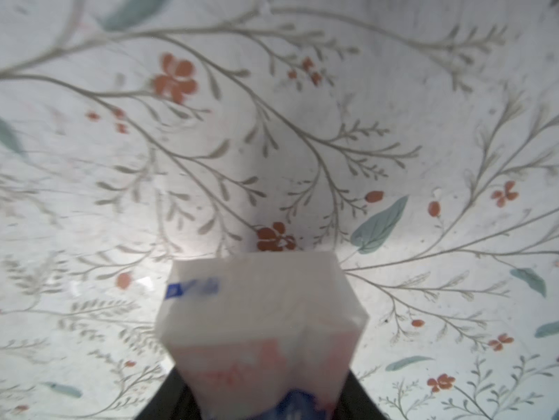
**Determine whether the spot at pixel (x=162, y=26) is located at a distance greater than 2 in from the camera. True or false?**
true

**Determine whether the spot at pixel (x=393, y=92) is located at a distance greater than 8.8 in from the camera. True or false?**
false

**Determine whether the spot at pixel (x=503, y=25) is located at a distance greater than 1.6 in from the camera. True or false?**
true

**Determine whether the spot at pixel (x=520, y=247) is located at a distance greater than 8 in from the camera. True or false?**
false

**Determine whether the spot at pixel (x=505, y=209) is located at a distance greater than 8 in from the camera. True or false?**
false

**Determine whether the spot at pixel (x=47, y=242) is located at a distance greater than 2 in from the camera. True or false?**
true

